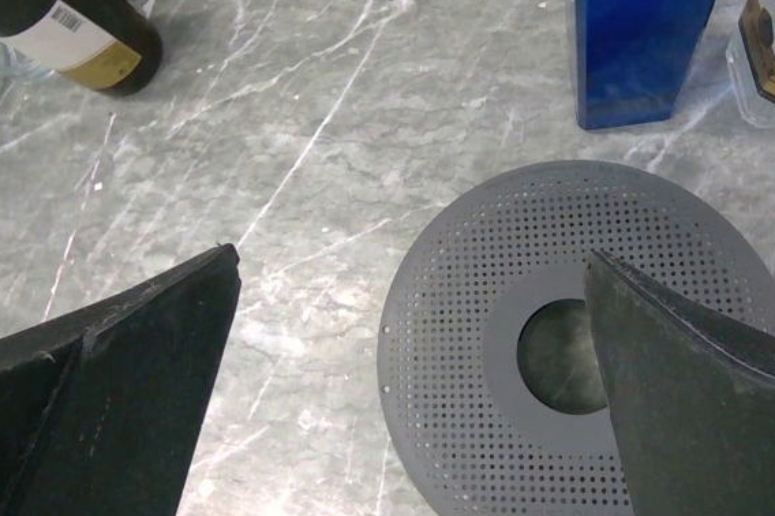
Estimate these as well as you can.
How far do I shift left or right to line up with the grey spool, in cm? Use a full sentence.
The left/right displacement of the grey spool relative to the tool tip is 4.0 cm to the right.
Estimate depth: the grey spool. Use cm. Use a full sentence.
The depth at the grey spool is 28.4 cm.
